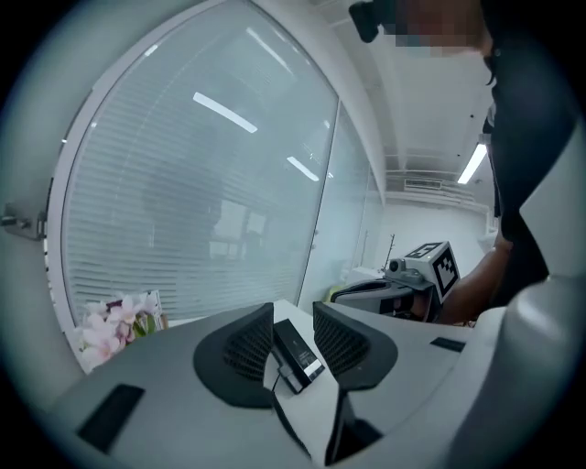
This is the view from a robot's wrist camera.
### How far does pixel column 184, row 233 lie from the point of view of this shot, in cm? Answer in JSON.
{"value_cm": 37}

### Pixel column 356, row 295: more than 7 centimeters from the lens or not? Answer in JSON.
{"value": true}

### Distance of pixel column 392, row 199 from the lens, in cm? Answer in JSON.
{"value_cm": 314}

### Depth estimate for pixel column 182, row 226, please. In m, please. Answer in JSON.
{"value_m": 0.36}

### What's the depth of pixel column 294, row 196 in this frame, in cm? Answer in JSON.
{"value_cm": 71}

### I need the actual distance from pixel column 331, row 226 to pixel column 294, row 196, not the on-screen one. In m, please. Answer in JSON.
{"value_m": 0.47}

